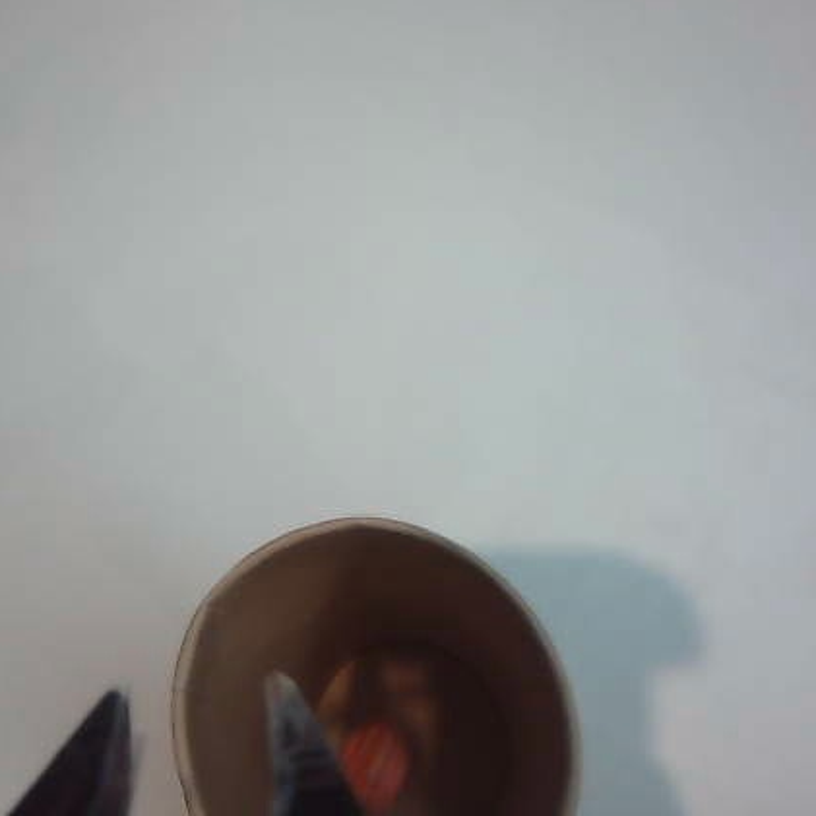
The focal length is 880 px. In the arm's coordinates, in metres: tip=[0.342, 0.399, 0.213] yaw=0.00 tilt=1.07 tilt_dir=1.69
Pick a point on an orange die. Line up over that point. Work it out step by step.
Orange die: pixel (375, 760)
Spot straight below the gripper: (382, 785)
Error right in the picture ≈ -0.002 m
Error up in the picture ≈ 0.006 m
Picture right, in the arm's axes = (cos(yaw), sin(yaw)) = (cos(0.00), sin(0.00)) = (1.000, 0.000)
Picture up, in the arm's axes = (-sin(yaw), cos(yaw)) = (0.000, 1.000)
Move = error right · picture right + error up · picture up = -0.002 · (1.000, 0.000) + 0.006 · (0.000, 1.000) = (-0.002, 0.006) m
Target = tip + move = (0.342, 0.399) + (-0.002, 0.006) = (0.340, 0.405) m
Length of the move = √((-0.002)² + 0.006²) = 0.006 m
Lined up before moving (within 0.02 m)? 0.006 < 0.02, so yes
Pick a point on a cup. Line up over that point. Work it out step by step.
Cup: pixel (508, 632)
Spot straight below the gripper: (382, 785)
Error right in the picture ≈ 0.034 m
Error up in the picture ≈ 0.024 m
Picture right, in the arm's axes = (cos(yaw), sin(yaw)) = (cos(0.00), sin(0.00)) = (1.000, 0.000)
Picture up, in the arm's axes = (-sin(yaw), cos(yaw)) = (0.000, 1.000)
Move = error right · picture right + error up · picture up = 0.034 · (1.000, 0.000) + 0.024 · (0.000, 1.000) = (0.034, 0.024) m
Target = tip + move = (0.342, 0.399) + (0.034, 0.024) = (0.376, 0.423) m
Length of the move = √(0.034² + 0.024²) = 0.042 m
Lined up before moving (within 0.02 m)? 0.042 ≥ 0.02, so no
